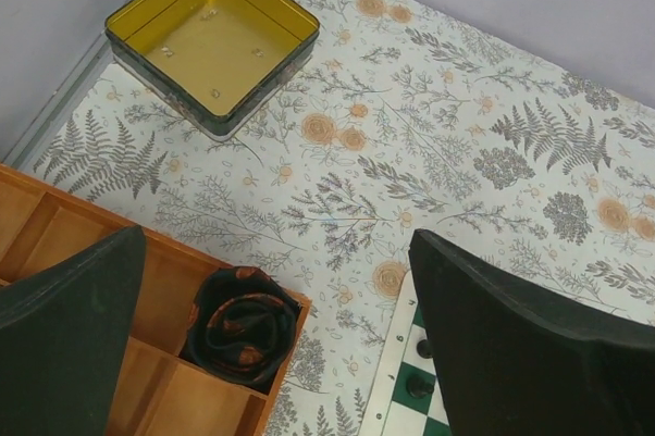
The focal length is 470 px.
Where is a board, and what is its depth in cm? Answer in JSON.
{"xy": [400, 414], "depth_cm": 42.7}
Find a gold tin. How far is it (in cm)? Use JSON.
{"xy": [211, 36], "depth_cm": 55.6}
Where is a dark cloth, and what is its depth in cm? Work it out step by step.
Pixel: (244, 310)
Edges: (195, 301), (290, 348)
Span in the image = √((290 − 195)² + (348 − 301)²) = 106 px
Real span ≈ 8.7 cm
Depth = focal length × real span ÷ span in the image = 470 × 8.7 ÷ 106 = 38.6 cm
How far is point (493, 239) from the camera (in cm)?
50.7
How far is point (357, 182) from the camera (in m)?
0.51
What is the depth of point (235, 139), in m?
0.51
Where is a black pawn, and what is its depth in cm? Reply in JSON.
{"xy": [420, 387], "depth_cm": 43.5}
